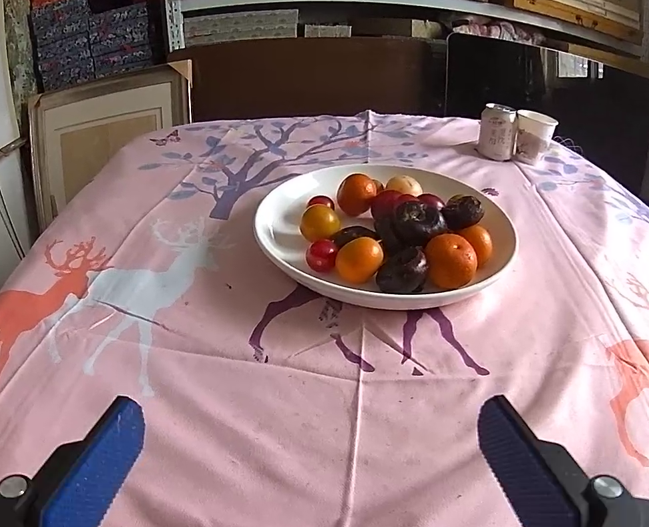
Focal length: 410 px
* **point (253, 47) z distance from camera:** 1238 millimeters.
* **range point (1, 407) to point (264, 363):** 204 millimeters.
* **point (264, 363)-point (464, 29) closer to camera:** Point (264, 363).
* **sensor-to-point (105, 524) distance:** 167 millimeters.
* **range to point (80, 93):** 1187 millimeters.
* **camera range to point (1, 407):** 213 millimeters.
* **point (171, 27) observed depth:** 1182 millimeters.
